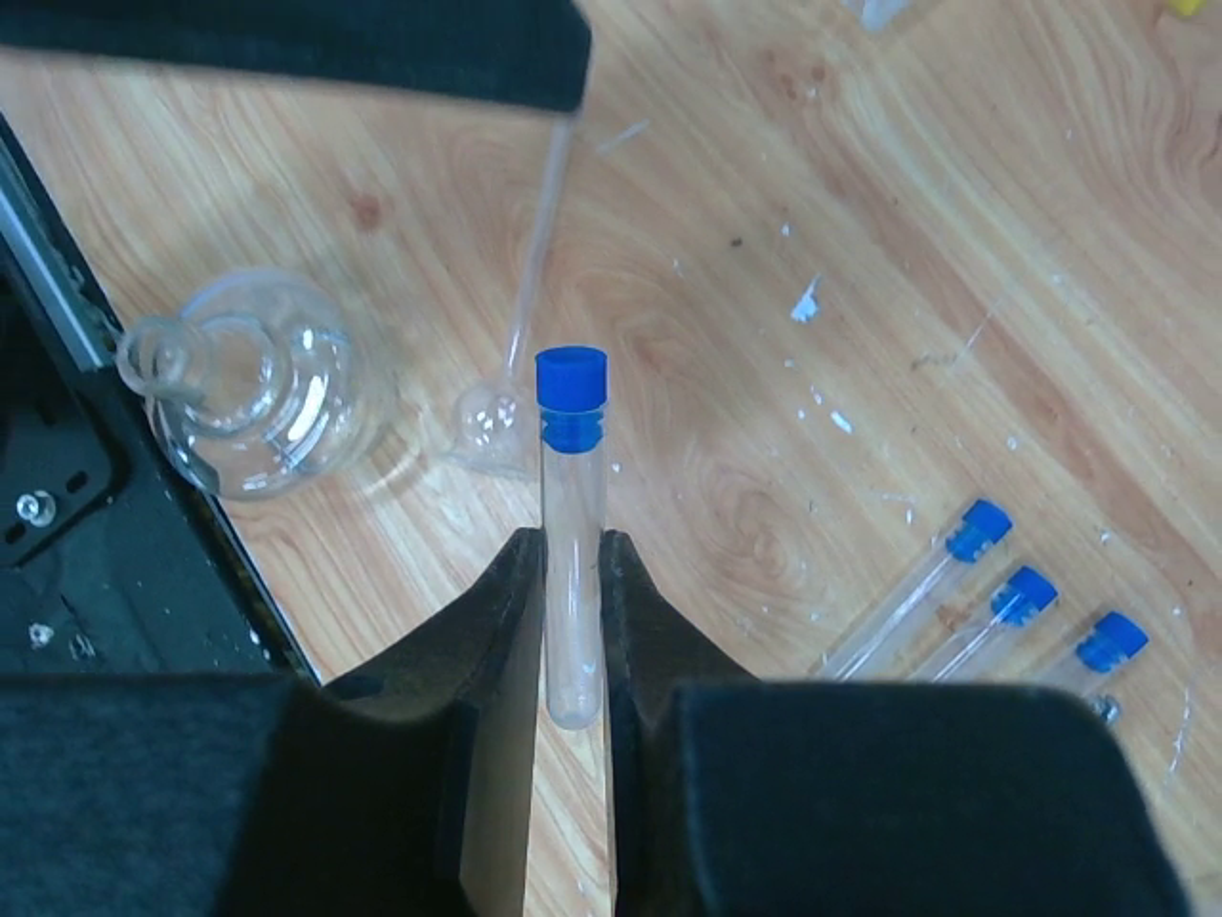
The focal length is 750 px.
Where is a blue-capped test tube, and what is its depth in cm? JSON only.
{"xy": [871, 648], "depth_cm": 24.2}
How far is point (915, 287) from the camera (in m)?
0.25
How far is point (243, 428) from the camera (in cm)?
23.1
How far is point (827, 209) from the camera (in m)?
0.26
